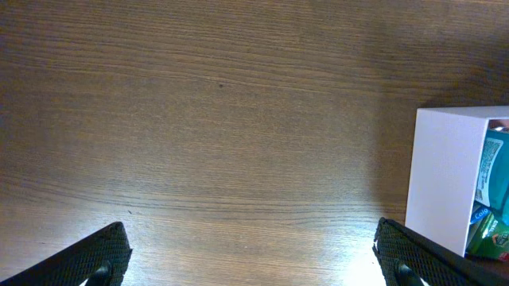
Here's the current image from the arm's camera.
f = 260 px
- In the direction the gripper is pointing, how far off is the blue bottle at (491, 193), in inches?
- Still 4.0 inches.
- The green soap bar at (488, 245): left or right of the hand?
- Right, that's it.
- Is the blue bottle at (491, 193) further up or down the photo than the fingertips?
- The blue bottle at (491, 193) is further up in the photo.
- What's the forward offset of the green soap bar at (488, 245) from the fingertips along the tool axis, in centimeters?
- Something like 14.7 centimeters.
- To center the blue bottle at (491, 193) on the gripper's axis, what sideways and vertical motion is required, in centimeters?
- Move the gripper 19.6 centimeters right and 5.8 centimeters down.
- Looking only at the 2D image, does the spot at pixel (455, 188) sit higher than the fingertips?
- Yes.
